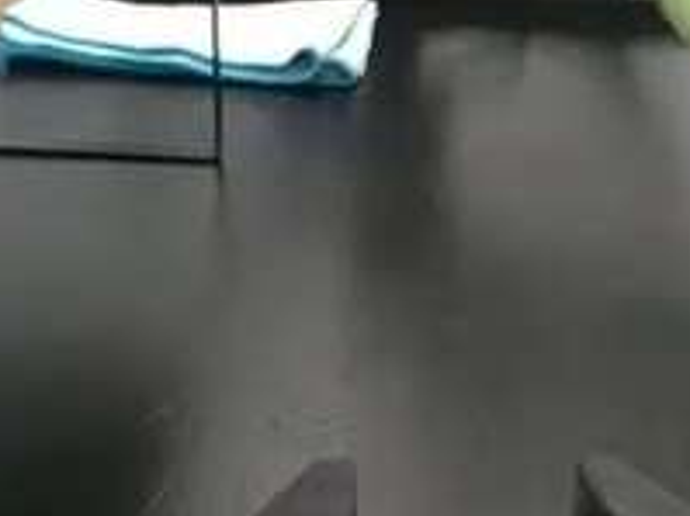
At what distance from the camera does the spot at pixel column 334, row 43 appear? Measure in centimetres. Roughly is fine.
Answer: 63 centimetres
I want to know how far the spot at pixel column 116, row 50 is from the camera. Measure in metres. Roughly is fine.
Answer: 0.64 metres
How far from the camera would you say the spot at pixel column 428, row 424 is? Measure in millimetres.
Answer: 358 millimetres
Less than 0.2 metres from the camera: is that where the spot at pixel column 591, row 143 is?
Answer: no
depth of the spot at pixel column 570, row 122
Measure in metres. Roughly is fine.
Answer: 0.59 metres
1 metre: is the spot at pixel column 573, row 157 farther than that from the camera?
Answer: no
